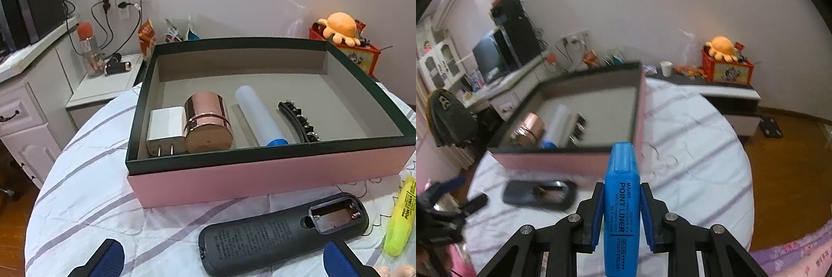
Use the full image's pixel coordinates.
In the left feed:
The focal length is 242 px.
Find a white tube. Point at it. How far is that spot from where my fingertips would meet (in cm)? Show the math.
Where the fingertips would meet: at (221, 234), depth ≈ 13.1 cm
White tube: at (259, 119), depth ≈ 24.5 cm
Forward = object depth − fingertip depth = 24.5 − 13.1 = 11.4 cm
Right of the fingertips ≈ 3.9 cm
Down from the fingertips ≈ -8.9 cm
Total distance = √(forward² + right² + down²) = √(11.4² + 3.9² + (-8.9)²) = 15.0 cm
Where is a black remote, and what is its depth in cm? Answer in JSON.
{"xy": [282, 235], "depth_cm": 17.9}
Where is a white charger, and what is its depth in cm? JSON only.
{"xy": [165, 131], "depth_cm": 23.4}
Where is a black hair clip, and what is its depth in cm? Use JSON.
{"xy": [300, 123], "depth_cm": 25.6}
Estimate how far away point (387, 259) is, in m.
0.167
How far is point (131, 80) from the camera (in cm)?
89.2
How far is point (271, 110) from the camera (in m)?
0.290
